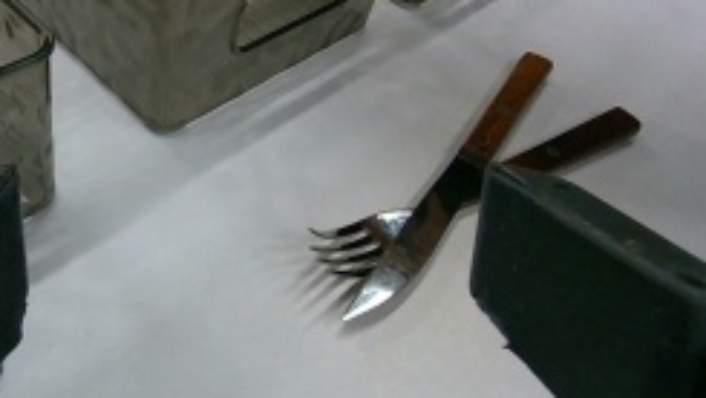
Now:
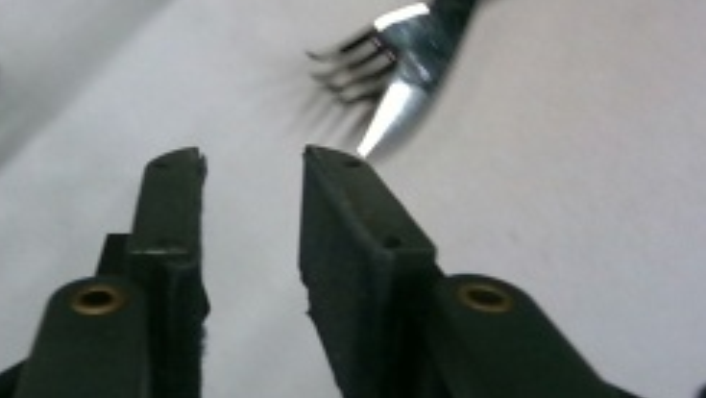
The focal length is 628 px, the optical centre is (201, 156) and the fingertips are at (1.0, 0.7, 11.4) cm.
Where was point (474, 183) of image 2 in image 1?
[437, 362]
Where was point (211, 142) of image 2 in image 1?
[221, 289]
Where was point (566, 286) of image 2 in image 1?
out of view
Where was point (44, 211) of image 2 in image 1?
[74, 320]
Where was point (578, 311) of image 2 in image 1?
out of view
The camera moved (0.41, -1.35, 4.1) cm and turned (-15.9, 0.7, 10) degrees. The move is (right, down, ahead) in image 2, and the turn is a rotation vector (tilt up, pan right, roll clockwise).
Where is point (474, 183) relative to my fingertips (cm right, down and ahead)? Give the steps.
Same point in image 1: (437, 362)
Lens distortion: small
Corrected for the turn = (437, 362) rotated by (15.9, -0.7, -10) degrees = (435, 140)
Parallax in y = 140 - 183 = -43 px
Pixels from centre = 140 - 156 = -16 px
Depth = (focal length · move down - pixels from centre · move ahead) / parallax = (628 · (-1.35) - (-16) · 4.1) / (-43) = (-847.8 - (-65.6)) / (-43) = -782.2 / (-43) = 18.2 cm
Right of the camera = (x - centre x) · depth / focal length = (474 - 201) · 18.2 / 628 = 7.9 cm
Down from the camera = (y - centre y) · depth / focal length = (183 - 156) · 18.2 / 628 = 0.8 cm
Offset = (right, down, depth) - fingertips = (7.9, 0.8, 18.2) - (1.0, 0.7, 11.4) = (6.9, 0.1, 6.8) cm
Would the fingertips close on that exact spot? no
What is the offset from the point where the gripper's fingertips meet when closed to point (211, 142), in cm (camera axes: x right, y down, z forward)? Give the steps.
Same point in image 1: (221, 289)
Lens distortion: small
Corrected for the turn = (221, 289) rotated by (15.9, -0.7, -10) degrees = (220, 109)
Parallax in y = 109 - 142 = -33 px
Pixels from centre = 109 - 156 = -47 px
Depth = (focal length · move down - pixels from centre · move ahead) / parallax = (628 · (-1.35) - (-47) · 4.1) / (-33) = (-847.8 - (-192.7)) / (-33) = -655.1 / (-33) = 19.9 cm
Right of the camera = (x - centre x) · depth / focal length = (211 - 201) · 19.9 / 628 = 0.3 cm
Down from the camera = (y - centre y) · depth / focal length = (142 - 156) · 19.9 / 628 = -0.4 cm
Offset = (right, down, depth) - fingertips = (0.3, -0.4, 19.9) - (1.0, 0.7, 11.4) = (-0.7, -1.1, 8.5) cm
Would the fingertips close on that exact spot? no
